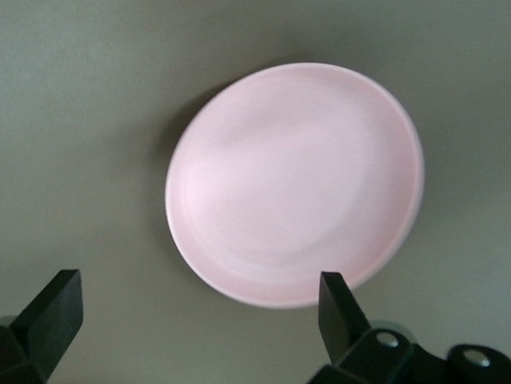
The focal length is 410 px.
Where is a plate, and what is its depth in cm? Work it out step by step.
Pixel: (294, 184)
Edges: (171, 234), (418, 135)
Apparent size = √((418 − 171)² + (234 − 135)²) = 266 px
Real size ≈ 20.3 cm
Distance = focal length × real size ÷ apparent size = 410 × 20.3 ÷ 266 = 31.3 cm
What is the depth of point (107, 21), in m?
0.273
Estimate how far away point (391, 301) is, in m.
0.372
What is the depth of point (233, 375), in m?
0.365
